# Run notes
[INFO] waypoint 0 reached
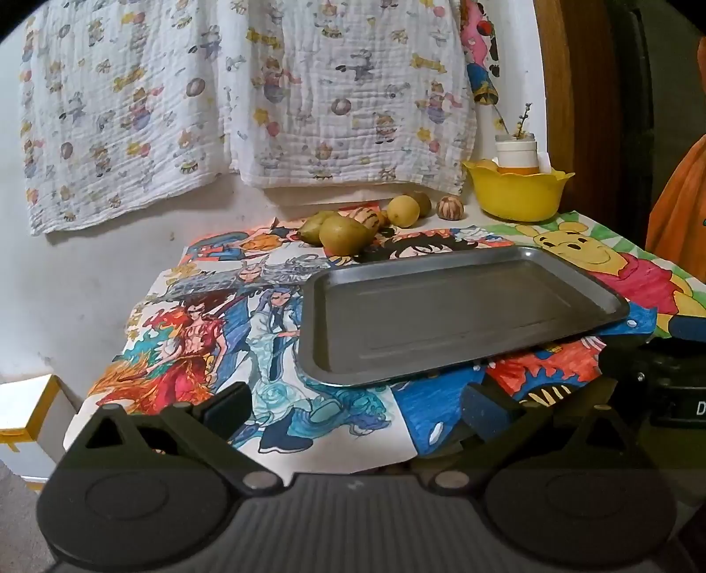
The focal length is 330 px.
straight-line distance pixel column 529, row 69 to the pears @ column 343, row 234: 61.7 cm.
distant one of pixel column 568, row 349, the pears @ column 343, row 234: The pears @ column 343, row 234.
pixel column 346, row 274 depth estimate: 38.0 cm.
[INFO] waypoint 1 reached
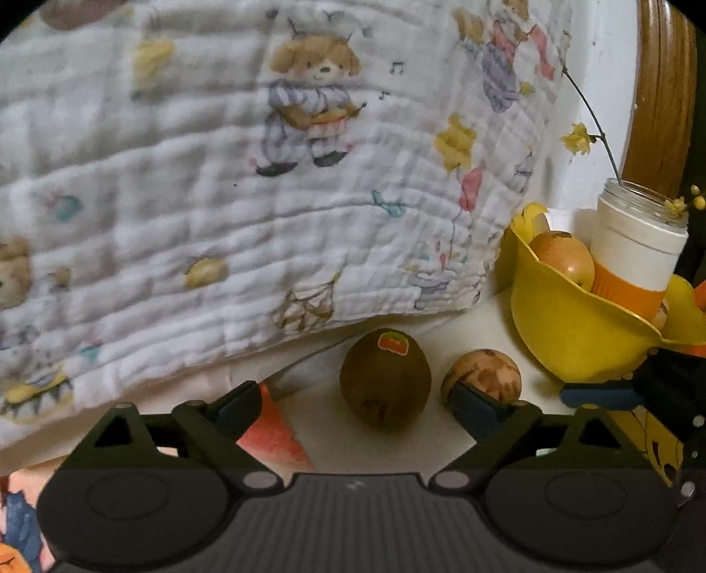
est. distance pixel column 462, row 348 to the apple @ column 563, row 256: 11.1 cm.
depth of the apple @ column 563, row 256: 20.0 cm.
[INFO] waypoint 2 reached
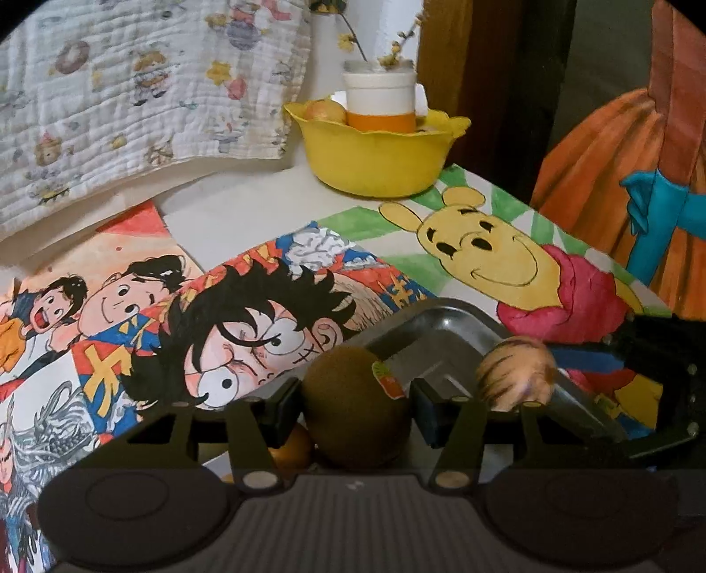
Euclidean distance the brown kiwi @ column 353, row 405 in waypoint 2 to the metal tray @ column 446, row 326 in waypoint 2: 13.0 cm.
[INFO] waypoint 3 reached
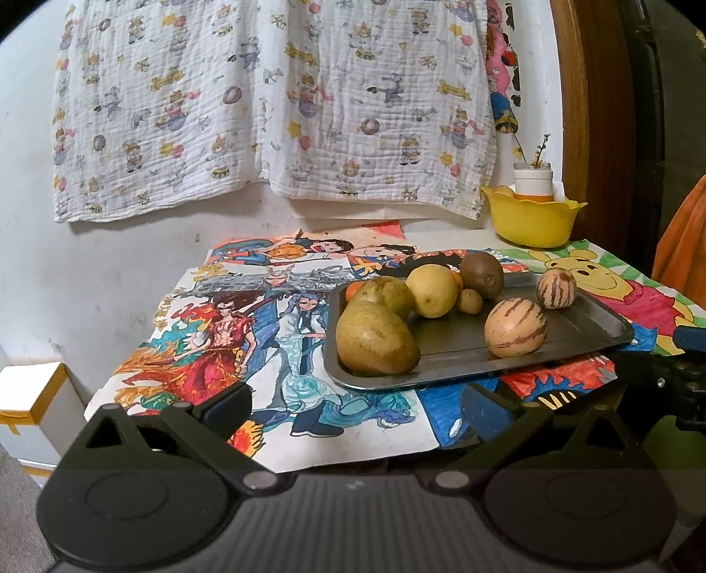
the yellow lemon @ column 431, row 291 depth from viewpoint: 31.2 cm.
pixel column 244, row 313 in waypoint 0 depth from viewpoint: 32.6 cm.
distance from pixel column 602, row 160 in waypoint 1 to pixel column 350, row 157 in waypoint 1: 35.2 cm.
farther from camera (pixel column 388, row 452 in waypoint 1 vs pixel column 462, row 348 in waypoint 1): Pixel column 462, row 348 in waypoint 1.
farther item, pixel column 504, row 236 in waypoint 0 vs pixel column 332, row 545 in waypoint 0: Pixel column 504, row 236 in waypoint 0.
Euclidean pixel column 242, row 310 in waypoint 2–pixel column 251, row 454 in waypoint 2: 18.4 cm.
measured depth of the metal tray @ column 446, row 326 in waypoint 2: 23.3 cm.
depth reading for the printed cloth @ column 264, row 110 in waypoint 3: 49.6 cm.
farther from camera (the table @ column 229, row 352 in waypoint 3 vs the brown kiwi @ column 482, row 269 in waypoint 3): The brown kiwi.
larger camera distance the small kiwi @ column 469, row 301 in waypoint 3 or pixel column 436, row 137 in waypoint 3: Pixel column 436, row 137 in waypoint 3.
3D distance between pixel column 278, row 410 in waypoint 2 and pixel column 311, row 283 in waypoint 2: 17.0 cm.
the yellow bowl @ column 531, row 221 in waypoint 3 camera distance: 52.1 cm.
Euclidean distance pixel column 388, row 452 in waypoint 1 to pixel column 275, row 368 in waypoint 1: 8.4 cm.
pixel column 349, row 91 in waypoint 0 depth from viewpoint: 49.7 cm.
